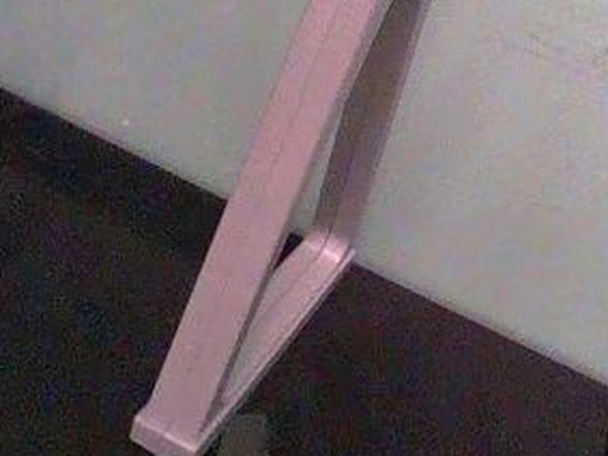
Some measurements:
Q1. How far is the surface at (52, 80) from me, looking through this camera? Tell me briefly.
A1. Close to 48.9 cm.

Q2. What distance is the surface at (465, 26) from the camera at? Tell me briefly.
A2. I'd say 39.0 cm.

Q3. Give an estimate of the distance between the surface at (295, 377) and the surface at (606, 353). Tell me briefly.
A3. I get 17.5 cm.

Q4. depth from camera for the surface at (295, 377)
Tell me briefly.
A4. 36.8 cm, roughly.

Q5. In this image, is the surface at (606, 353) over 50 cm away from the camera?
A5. No.

